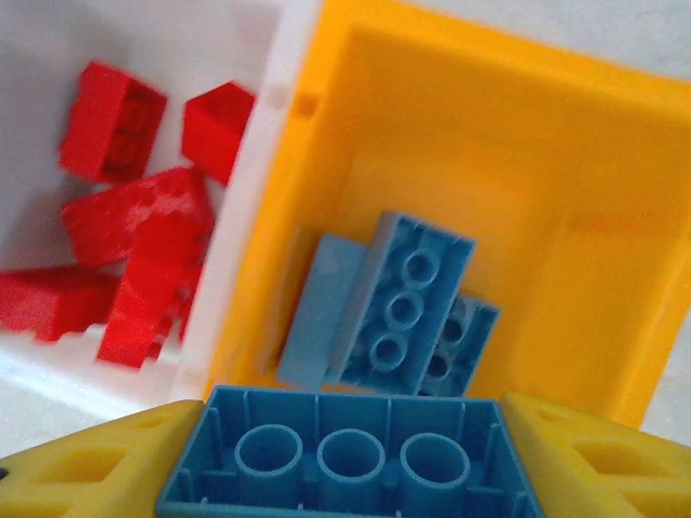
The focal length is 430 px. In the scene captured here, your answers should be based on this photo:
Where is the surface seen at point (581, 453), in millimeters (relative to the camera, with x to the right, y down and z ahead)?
(39, 32, 68)

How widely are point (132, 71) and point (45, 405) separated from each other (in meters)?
0.181

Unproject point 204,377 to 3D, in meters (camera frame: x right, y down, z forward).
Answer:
(-0.041, 0.035, 0.128)

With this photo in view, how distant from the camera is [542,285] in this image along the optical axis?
184 millimetres

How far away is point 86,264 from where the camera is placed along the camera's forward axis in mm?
193

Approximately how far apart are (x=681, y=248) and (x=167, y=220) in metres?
0.177

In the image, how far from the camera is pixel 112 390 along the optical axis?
17.4 centimetres

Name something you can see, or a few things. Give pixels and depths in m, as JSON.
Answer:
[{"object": "white container", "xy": [251, 206], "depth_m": 0.123}, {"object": "orange-yellow container", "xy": [561, 194], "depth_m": 0.181}, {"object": "blue lego", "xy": [351, 454], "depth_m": 0.083}]

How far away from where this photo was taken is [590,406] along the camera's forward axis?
0.424 ft

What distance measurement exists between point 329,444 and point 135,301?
0.405 feet

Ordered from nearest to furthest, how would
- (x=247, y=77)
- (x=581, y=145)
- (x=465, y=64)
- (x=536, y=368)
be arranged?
(x=465, y=64) → (x=581, y=145) → (x=536, y=368) → (x=247, y=77)

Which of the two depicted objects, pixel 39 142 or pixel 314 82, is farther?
pixel 39 142

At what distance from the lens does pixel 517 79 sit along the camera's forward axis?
0.115 m

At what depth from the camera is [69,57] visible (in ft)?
0.560

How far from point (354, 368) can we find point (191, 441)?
0.088m

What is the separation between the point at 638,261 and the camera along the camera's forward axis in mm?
126

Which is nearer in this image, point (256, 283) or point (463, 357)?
point (256, 283)

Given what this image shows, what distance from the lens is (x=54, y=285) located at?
0.581 ft
